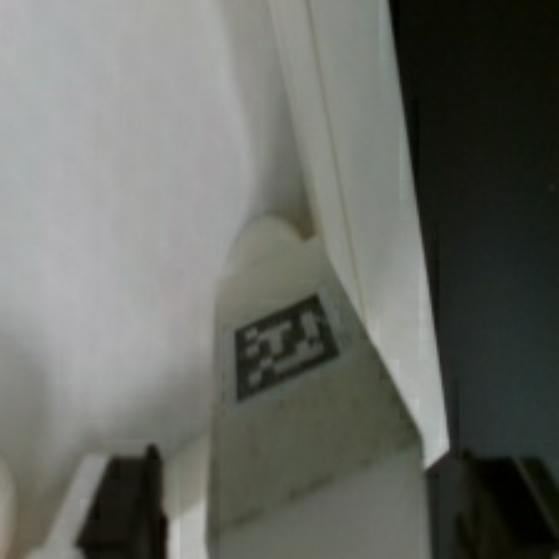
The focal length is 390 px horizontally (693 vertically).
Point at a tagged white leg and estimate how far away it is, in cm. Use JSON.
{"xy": [288, 375], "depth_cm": 7.3}
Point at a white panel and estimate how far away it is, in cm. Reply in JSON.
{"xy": [126, 225], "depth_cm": 13.1}
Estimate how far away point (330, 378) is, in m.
0.069
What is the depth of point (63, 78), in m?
0.121
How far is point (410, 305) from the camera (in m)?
0.121
